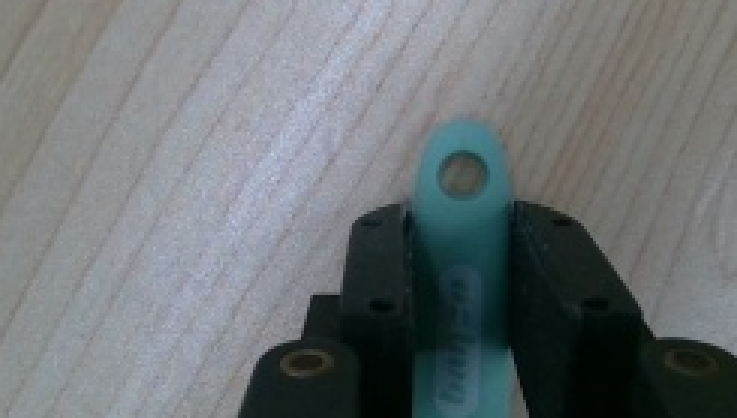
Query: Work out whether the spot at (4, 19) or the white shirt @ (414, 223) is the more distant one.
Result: I can't find the white shirt in this picture.
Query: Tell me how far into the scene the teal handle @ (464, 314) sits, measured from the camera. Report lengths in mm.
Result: approx. 92 millimetres
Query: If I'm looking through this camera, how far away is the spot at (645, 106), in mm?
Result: approx. 108 millimetres
